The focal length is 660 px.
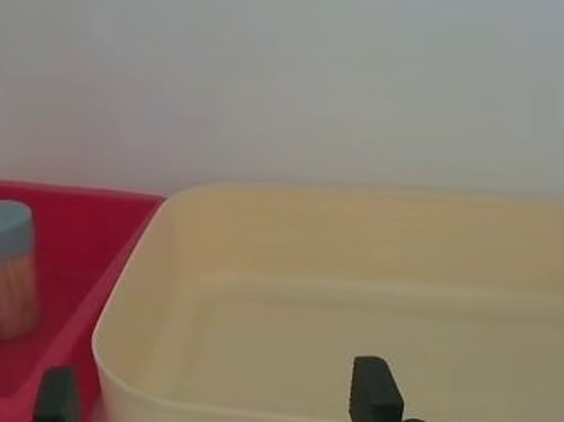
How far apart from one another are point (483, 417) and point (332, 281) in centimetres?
15.5

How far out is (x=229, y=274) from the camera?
49.9 cm

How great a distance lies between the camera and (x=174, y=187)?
1.753 feet

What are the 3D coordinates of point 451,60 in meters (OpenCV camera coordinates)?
(0.117, -0.105, 0.489)

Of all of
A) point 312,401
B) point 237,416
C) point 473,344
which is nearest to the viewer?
point 237,416

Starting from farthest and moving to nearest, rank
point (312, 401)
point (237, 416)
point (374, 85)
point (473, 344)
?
point (374, 85), point (473, 344), point (312, 401), point (237, 416)

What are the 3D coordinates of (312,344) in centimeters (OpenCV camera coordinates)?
(1.9, 8.8, 43.9)

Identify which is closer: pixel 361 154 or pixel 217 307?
pixel 217 307

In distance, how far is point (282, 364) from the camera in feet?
1.369

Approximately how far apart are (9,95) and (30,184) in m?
0.084

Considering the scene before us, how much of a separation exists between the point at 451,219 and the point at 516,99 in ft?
0.315

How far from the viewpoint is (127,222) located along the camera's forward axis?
47.6 cm

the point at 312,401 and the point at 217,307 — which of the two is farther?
the point at 217,307

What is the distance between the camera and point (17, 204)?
0.410 metres

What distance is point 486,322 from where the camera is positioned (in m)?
0.479

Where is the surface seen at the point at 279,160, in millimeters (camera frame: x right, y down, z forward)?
(-3, -39, 523)

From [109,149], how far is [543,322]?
0.347 metres

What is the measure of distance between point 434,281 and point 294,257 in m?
0.105

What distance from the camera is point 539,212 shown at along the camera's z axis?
495mm

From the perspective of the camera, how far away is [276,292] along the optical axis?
0.495 meters

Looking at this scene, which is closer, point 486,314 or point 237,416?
point 237,416

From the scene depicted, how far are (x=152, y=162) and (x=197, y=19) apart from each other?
0.389 ft

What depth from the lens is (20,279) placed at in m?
0.402
